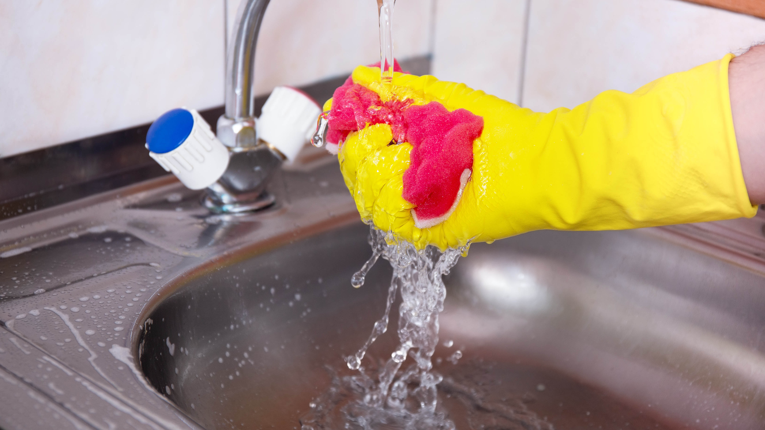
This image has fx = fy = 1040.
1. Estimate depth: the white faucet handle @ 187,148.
I'd estimate 71 cm.
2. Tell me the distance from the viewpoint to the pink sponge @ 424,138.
Roughly 60 cm from the viewpoint.
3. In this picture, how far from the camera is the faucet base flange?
Roughly 78 cm from the viewpoint.
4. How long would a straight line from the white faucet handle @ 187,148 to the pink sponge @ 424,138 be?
About 19 cm apart.
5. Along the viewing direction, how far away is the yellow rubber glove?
Its depth is about 59 cm.
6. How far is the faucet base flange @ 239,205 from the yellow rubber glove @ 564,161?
That's roughly 28 cm.
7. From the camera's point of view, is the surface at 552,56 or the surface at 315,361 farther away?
Probably the surface at 552,56.
